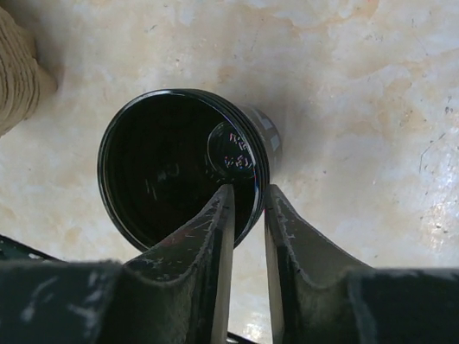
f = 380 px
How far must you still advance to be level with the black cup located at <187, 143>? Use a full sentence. The approach-axis offset between the TCP and the black cup located at <187, 143> is 7.4 centimetres.
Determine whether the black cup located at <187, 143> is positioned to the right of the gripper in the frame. No
